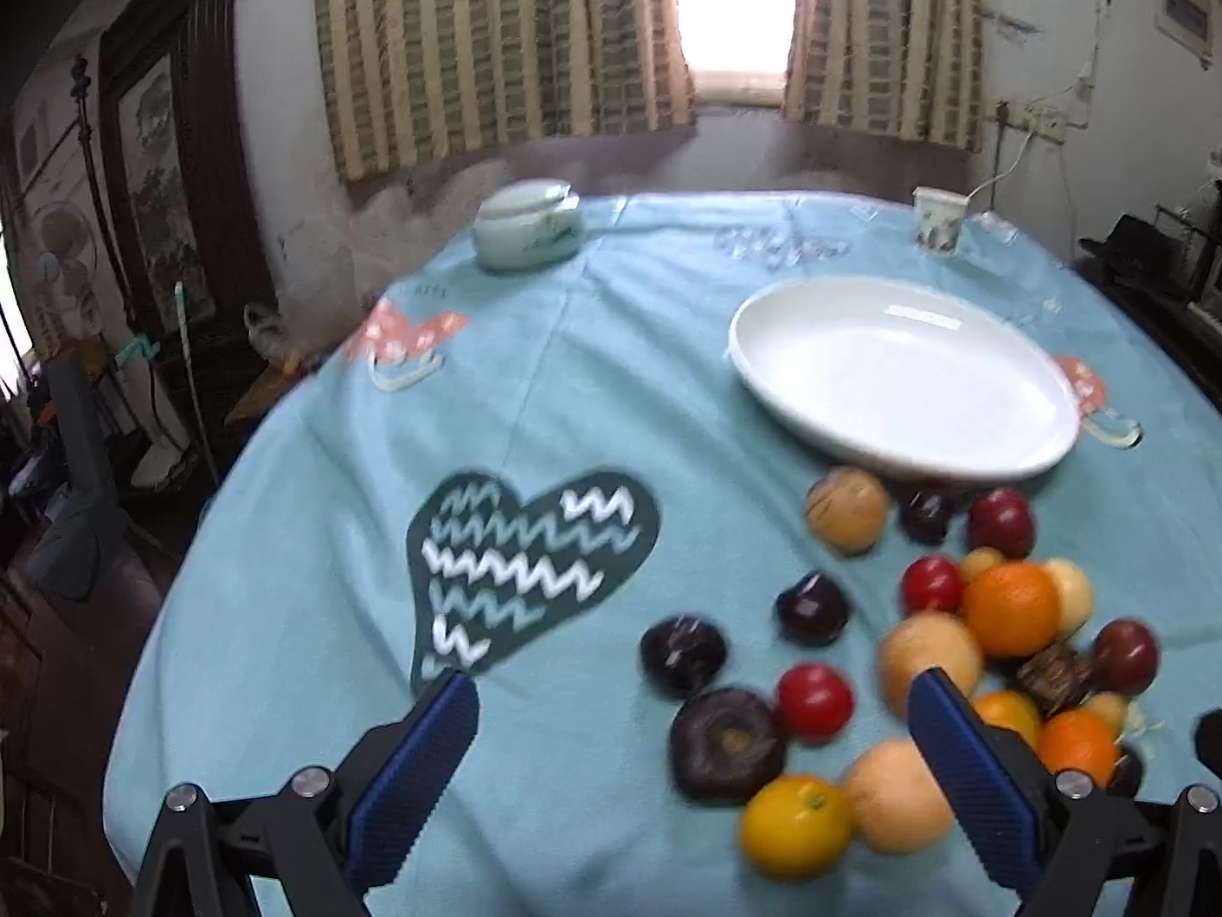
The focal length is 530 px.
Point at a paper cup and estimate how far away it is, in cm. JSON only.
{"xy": [938, 209], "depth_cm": 52.3}
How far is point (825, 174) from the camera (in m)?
1.056
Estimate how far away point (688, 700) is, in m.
0.195
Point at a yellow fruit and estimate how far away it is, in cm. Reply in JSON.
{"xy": [899, 803], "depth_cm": 15.3}
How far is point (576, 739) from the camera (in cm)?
20.0
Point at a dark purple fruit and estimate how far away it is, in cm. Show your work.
Position in the image: (683, 651)
Edge pixels: (654, 681), (711, 623)
Apparent span = √((711 − 654)² + (681 − 623)²) = 81 px
Real span ≈ 3.3 cm
Depth = focal length × real span ÷ apparent span = 530 × 3.3 ÷ 81 = 21.6 cm
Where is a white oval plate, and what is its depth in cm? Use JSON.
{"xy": [899, 377], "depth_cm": 36.1}
